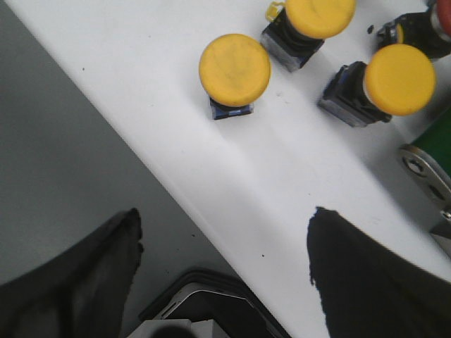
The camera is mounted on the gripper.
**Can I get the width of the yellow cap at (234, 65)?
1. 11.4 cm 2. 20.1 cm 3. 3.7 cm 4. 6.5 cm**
3

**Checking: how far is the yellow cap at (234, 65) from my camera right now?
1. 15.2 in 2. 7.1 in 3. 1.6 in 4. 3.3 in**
2

